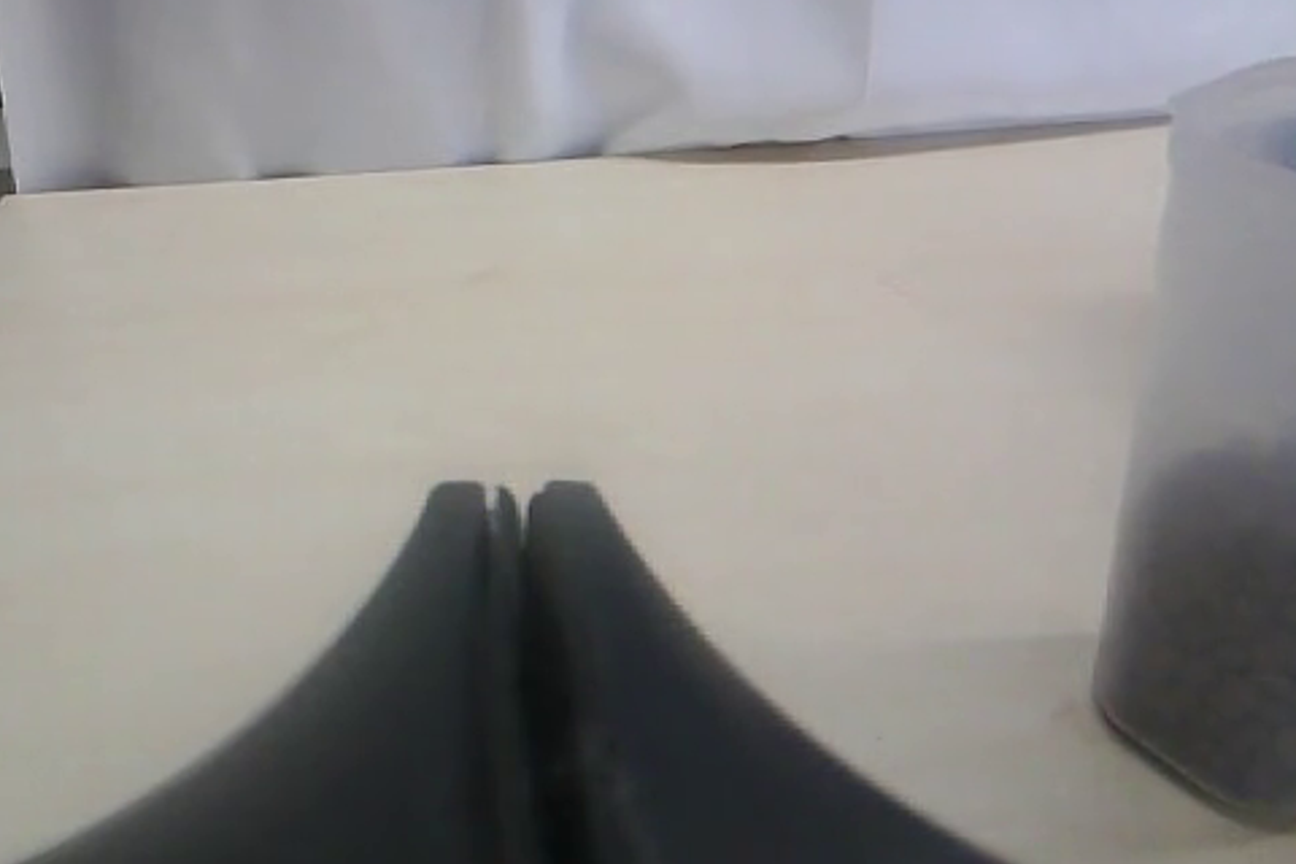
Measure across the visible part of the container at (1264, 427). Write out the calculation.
True span ≈ 16.9 cm
Edges: (1247, 71), (1247, 819)
Span in pixels = 819 − 71 = 748 px
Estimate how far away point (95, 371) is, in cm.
52.0
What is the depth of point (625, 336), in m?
0.526
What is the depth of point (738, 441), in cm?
46.1
